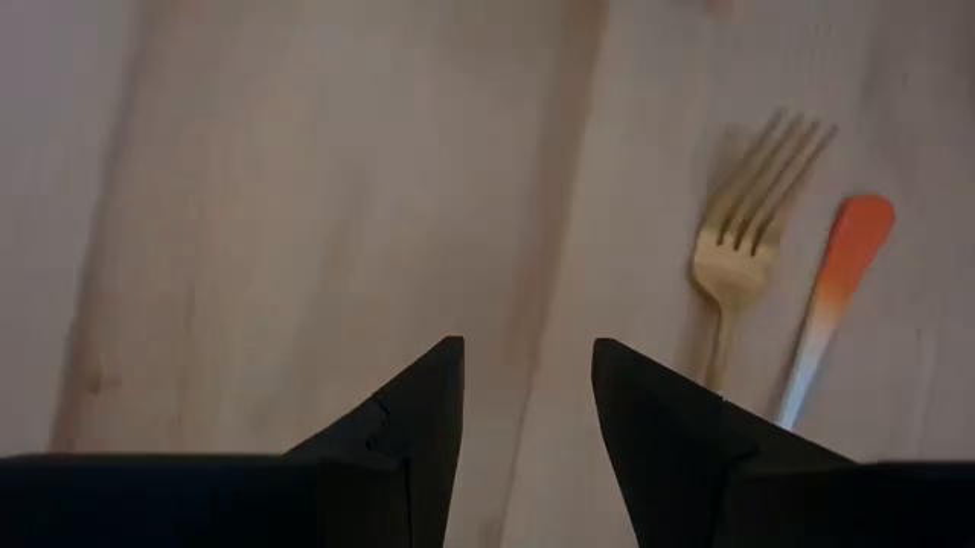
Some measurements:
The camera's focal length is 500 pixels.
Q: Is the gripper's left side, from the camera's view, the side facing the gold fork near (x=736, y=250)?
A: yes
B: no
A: B
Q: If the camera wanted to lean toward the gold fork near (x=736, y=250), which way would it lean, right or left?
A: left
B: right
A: B
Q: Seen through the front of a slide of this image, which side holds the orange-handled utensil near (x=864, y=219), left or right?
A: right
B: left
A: A
